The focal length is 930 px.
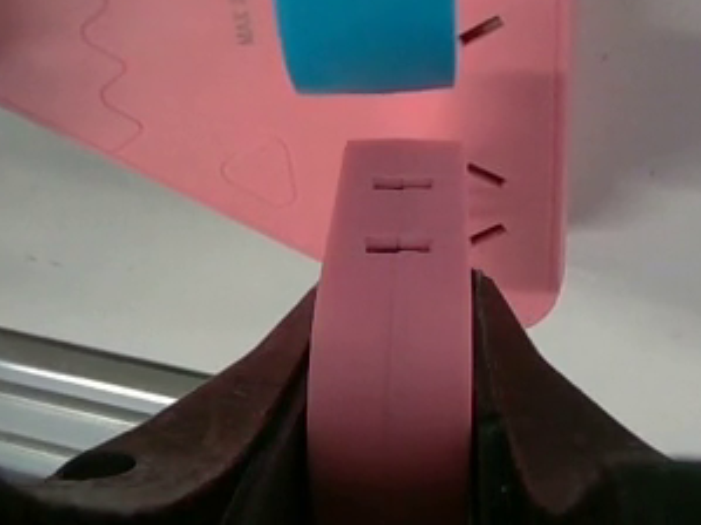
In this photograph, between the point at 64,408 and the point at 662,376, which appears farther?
the point at 64,408

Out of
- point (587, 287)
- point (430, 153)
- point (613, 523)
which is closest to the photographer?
point (613, 523)

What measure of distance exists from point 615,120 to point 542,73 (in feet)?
0.140

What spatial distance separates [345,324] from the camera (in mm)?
93

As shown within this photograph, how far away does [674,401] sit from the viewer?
0.227 m

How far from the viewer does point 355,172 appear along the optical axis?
115 mm

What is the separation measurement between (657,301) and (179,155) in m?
0.112

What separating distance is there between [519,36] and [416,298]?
62 mm

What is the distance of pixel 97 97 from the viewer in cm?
15.9

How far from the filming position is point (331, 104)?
0.153 metres

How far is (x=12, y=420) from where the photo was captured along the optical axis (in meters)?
0.332

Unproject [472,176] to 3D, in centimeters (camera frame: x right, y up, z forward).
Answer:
(2.1, 1.5, 15.9)

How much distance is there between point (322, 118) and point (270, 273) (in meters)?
0.092

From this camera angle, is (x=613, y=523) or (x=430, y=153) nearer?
(x=613, y=523)

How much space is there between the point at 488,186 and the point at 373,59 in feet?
0.259

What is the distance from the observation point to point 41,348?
300mm

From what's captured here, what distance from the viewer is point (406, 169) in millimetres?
115

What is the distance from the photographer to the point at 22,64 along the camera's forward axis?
15.7 cm

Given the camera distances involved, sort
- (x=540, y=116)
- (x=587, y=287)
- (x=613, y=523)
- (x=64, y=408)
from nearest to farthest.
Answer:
1. (x=613, y=523)
2. (x=540, y=116)
3. (x=587, y=287)
4. (x=64, y=408)

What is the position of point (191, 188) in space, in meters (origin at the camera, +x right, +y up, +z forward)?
(-0.029, 0.014, 0.170)

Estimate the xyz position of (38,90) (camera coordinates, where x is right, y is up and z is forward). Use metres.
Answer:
(-0.053, 0.030, 0.160)

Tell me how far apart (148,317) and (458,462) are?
0.193 meters

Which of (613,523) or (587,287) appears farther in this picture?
(587,287)
